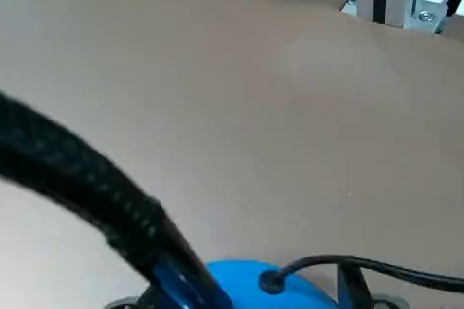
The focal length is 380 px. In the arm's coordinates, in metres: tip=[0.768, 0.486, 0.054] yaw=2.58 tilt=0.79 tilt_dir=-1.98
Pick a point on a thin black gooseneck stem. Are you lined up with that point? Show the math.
Thin black gooseneck stem: at (420, 274)
Spot straight below the gripper: (276, 286)
Offset right in the image ≈ 0.069 m
Offset up in the image ≈ 0.007 m
Image right, in the arm's axes = (cos(yaw), sin(yaw)) = (cos(2.58), sin(2.58)) = (-0.846, 0.533)
Image up, in the arm's axes = (-sin(yaw), cos(yaw)) = (-0.533, -0.846)
Move = offset right · image right + offset up · image up = 0.069 · (-0.846, 0.533) + 0.007 · (-0.533, -0.846) = (-0.062, 0.031) m
New position = tip + move = (0.768, 0.486) + (-0.062, 0.031) = (0.706, 0.517) m
Length of the move = √((-0.062)² + 0.031²) = 0.069 m
Lined up (within 0.02 m)? 0.069 ≥ 0.02, so no
